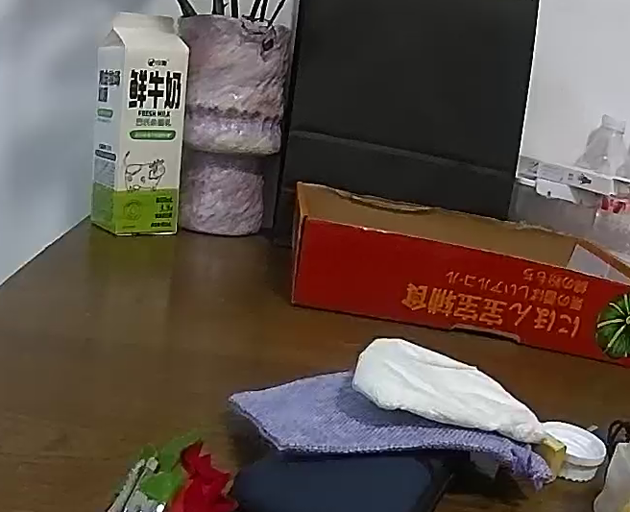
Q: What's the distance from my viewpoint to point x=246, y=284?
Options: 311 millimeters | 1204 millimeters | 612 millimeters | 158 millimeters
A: 612 millimeters
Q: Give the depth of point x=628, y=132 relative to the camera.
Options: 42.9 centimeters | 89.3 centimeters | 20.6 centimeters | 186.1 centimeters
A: 89.3 centimeters
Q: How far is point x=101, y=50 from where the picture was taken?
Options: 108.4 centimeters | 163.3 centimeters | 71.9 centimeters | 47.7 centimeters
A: 71.9 centimeters
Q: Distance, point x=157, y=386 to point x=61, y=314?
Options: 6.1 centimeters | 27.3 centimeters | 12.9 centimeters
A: 12.9 centimeters
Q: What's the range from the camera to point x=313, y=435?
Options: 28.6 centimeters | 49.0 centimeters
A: 28.6 centimeters
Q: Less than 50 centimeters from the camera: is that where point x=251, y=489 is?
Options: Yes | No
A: Yes
